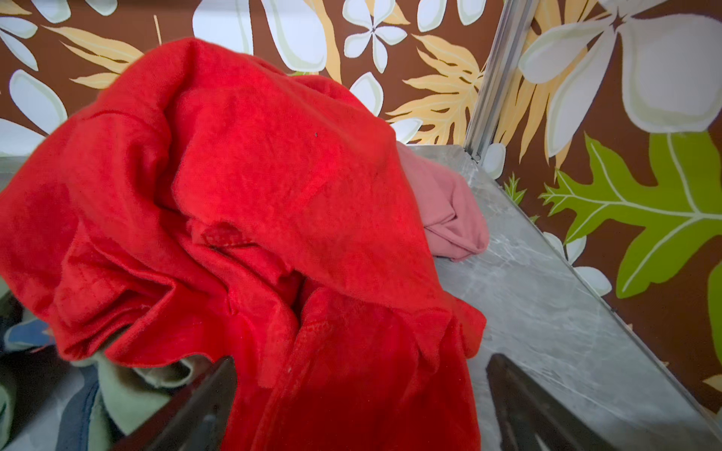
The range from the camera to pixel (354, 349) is 149 mm.
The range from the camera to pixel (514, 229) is 304 mm.
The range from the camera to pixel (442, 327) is 167 mm.
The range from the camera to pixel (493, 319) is 218 mm.
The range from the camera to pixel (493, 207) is 334 mm.
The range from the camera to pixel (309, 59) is 395 mm.
